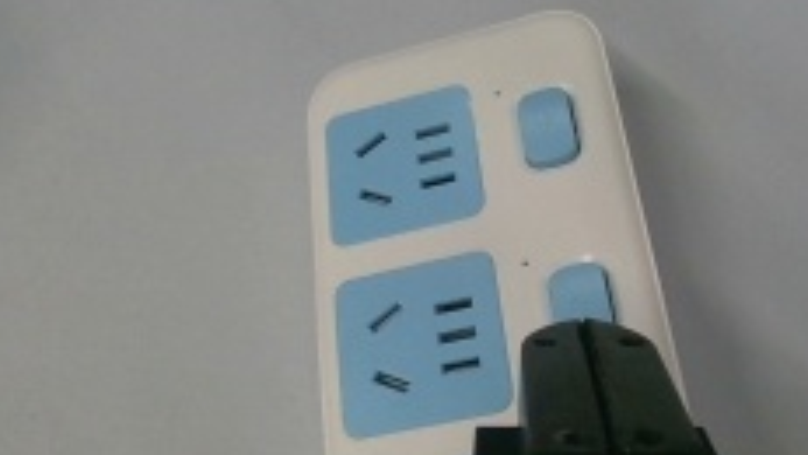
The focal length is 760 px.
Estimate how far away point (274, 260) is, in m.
0.201
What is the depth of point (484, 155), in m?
0.162
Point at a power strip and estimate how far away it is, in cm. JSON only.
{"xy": [480, 232], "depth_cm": 15.6}
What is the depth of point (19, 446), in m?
0.200
